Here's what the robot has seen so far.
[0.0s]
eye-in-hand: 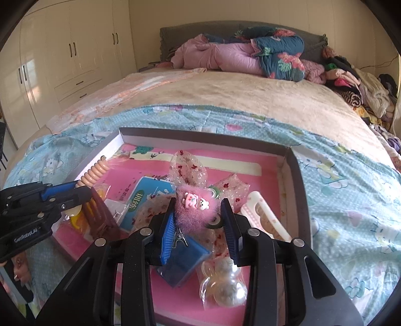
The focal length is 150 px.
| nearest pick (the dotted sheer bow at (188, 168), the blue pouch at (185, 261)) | The blue pouch. |
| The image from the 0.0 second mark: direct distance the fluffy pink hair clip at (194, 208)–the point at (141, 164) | 16.3 centimetres. |
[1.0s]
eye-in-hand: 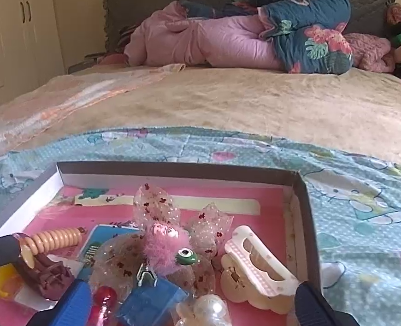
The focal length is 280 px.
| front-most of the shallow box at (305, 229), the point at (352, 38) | The shallow box at (305, 229). |
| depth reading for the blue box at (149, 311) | 15.5 centimetres. |
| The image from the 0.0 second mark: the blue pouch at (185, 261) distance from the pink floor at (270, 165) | 17.6 centimetres. |
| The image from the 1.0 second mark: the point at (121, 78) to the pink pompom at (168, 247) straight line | 109.3 centimetres. |
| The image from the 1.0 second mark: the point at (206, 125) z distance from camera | 50.0 centimetres. |
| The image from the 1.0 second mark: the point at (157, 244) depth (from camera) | 17.4 centimetres. |
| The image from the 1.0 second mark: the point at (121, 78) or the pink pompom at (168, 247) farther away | The point at (121, 78). |
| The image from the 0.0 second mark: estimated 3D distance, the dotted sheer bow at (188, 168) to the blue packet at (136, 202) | 8.5 centimetres. |
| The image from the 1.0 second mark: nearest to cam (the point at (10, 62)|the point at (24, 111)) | The point at (24, 111). |
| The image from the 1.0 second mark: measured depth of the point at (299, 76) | 96.9 centimetres. |
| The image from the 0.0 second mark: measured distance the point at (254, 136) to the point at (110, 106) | 55.9 centimetres. |
